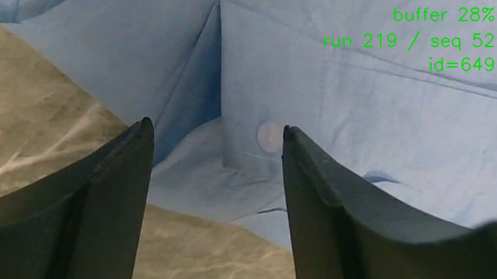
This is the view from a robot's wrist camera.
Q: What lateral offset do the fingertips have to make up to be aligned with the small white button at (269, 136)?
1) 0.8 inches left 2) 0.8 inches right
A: 2)
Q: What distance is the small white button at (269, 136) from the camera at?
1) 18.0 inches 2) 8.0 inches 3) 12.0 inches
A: 2)
